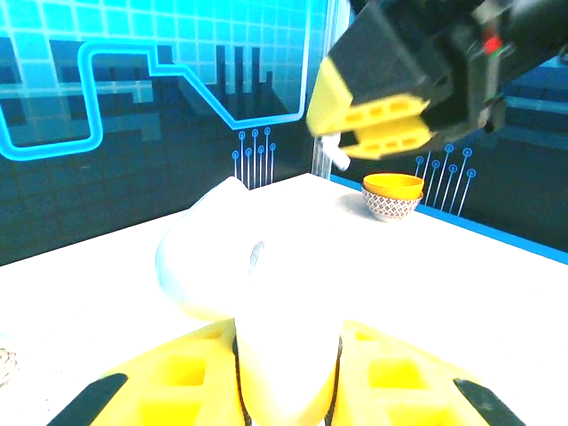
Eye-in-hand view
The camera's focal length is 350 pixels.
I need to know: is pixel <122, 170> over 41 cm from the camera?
yes
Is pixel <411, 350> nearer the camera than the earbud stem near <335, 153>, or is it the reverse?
pixel <411, 350>
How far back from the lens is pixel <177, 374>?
6.8 cm
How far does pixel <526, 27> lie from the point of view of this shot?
15.7 cm
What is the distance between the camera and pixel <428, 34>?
16.8 cm
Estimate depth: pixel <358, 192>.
80.9 cm
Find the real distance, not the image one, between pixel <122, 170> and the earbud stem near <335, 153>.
47.1 cm
